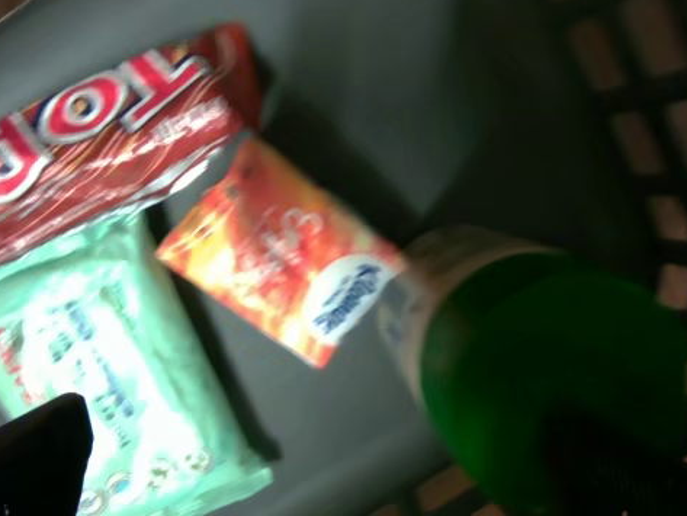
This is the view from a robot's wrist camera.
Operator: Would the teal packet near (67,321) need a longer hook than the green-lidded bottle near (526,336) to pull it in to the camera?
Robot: Yes
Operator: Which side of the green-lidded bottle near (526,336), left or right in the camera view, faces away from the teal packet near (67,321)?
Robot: Right
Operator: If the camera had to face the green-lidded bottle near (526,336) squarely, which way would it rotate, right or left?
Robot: Right
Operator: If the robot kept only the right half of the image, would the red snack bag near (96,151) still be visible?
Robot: No
